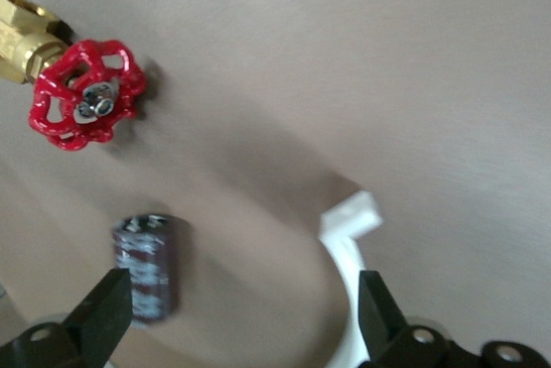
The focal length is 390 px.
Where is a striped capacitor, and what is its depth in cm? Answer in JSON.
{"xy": [150, 267], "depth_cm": 17.5}
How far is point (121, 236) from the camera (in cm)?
17.6
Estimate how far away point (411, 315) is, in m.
0.193
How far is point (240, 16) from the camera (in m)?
0.174
